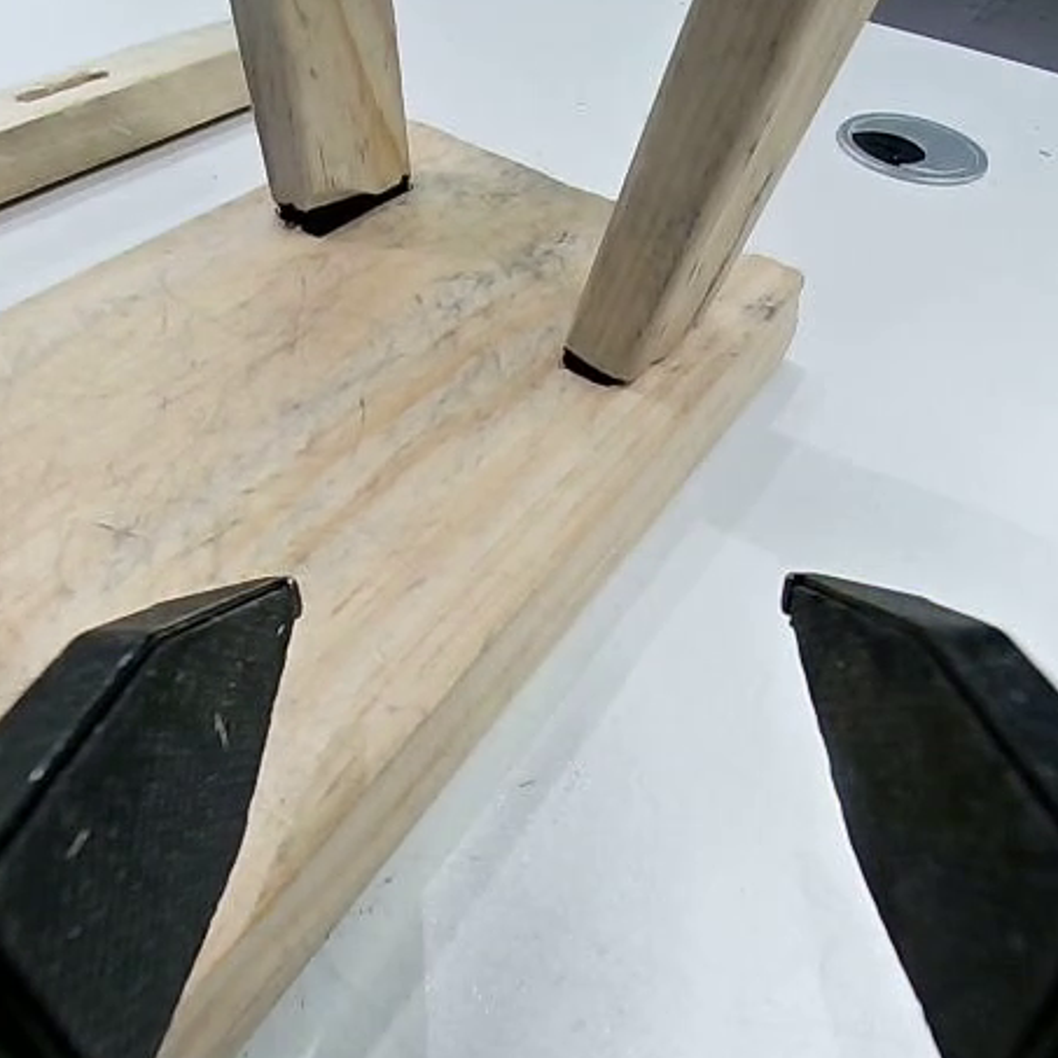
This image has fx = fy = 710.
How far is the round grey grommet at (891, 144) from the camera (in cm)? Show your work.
Actual span ≈ 5.9 cm
Edges: (838, 134), (987, 164)
Apparent span = √((987 - 838)² + (164 - 134)²) = 152 px
Depth = focal length · actual span / apparent span = 710 · 5.9 / 152 = 27.6 cm
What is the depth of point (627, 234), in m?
0.153
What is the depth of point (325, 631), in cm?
12.6
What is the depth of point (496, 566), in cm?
13.5
